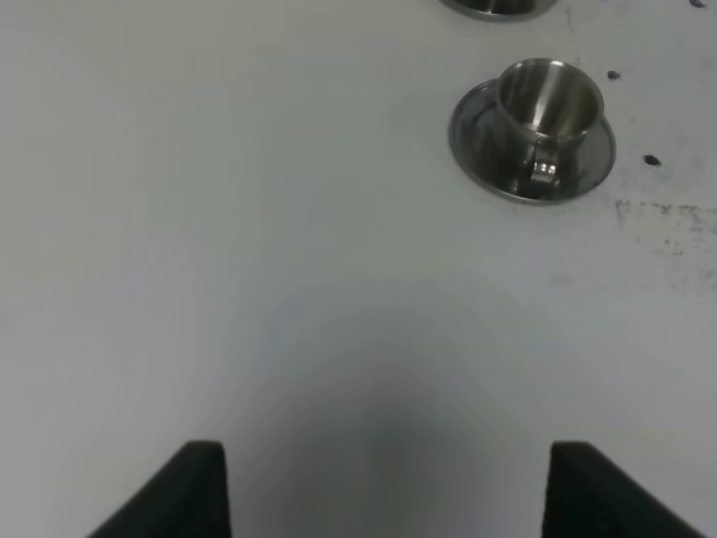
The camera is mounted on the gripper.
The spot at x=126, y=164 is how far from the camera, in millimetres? 460 mm
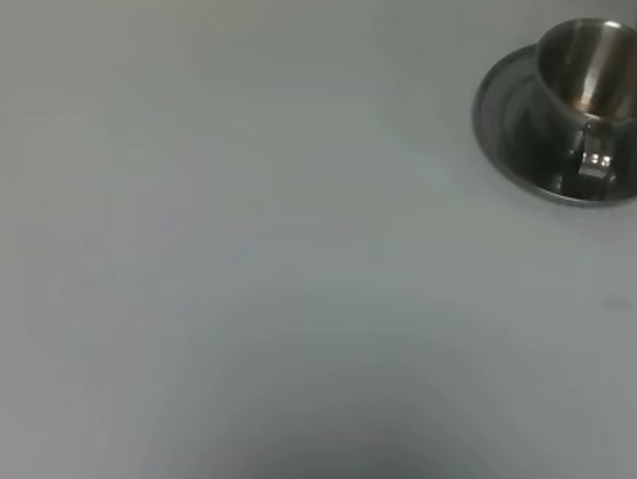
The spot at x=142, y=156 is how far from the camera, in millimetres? 470 mm
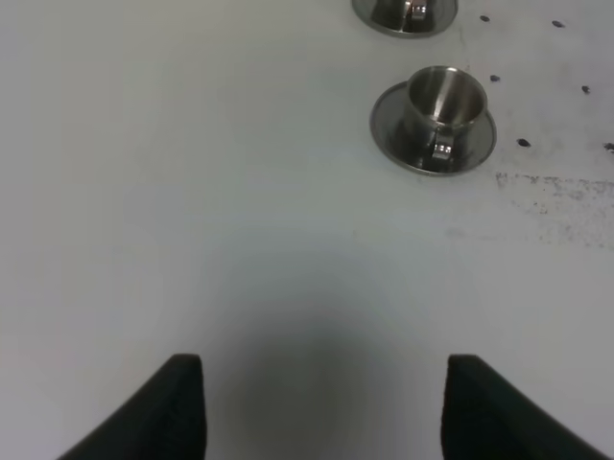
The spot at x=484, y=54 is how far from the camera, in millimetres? 559 mm
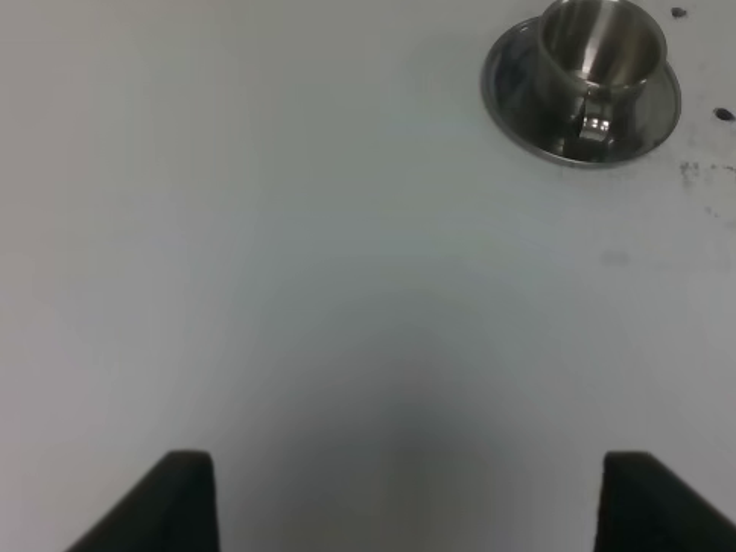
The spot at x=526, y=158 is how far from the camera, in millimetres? 463 mm
